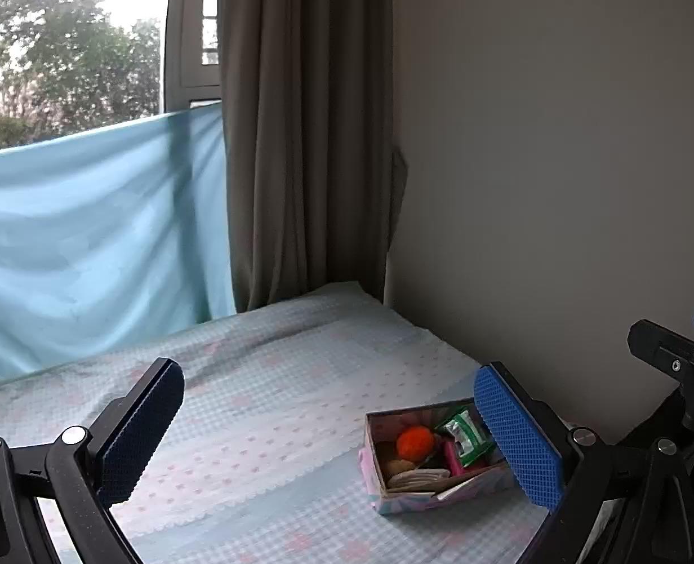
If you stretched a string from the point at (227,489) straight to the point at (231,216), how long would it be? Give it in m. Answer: I'd say 0.730 meters.
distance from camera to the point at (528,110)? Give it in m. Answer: Depth: 0.664 meters.
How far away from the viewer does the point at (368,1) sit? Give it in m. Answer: The camera is 0.846 meters from the point at (368,1).
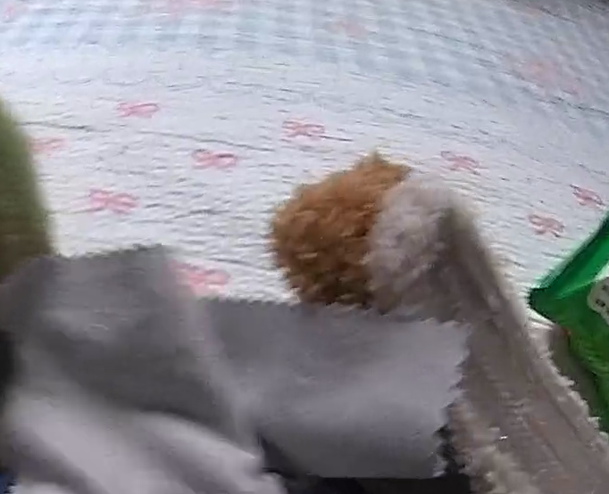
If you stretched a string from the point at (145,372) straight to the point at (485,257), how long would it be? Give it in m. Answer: I'd say 0.069 meters.
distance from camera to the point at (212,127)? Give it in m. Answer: Depth: 0.191 meters.
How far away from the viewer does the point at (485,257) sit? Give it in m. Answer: The camera is 0.106 meters from the point at (485,257).
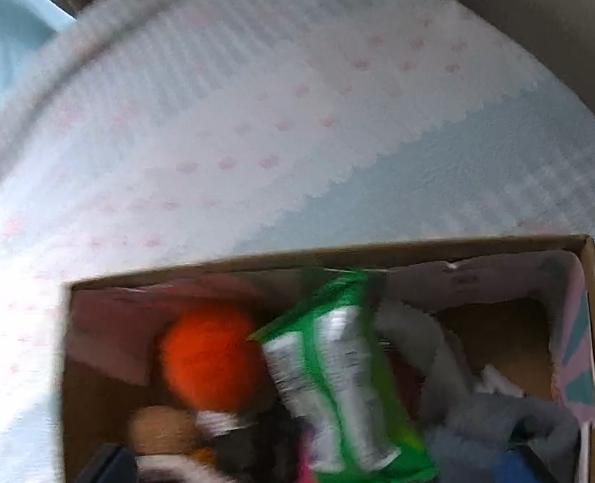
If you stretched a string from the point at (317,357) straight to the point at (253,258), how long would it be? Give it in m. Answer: I'd say 0.058 meters.
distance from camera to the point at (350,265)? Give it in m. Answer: Depth: 0.204 meters.
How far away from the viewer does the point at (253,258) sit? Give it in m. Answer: The camera is 0.212 meters from the point at (253,258).
